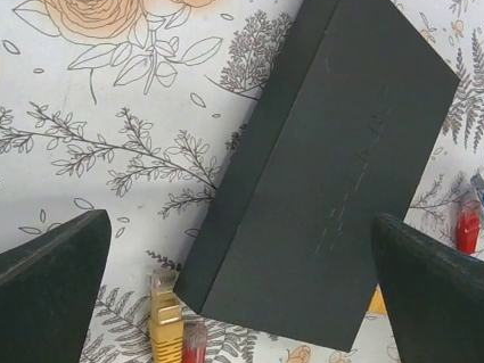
Q: Using clock directions with 12 straight ahead, is the box at (334, 150) nearer 9 o'clock or 3 o'clock for someone in front of the camera facing it?
A: 9 o'clock
Q: If a curtain were drawn across the photo starting from the right edge, would the yellow plug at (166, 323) be hidden before the centre is?
A: no
Q: Suppose two grippers wait at opposite side edges of the image. Which one, left or right, has the longer reach to the yellow plug?
A: right
Q: In the picture, is moving to the box at (334, 150) from the centre a move away from or towards the left edge?
A: away from
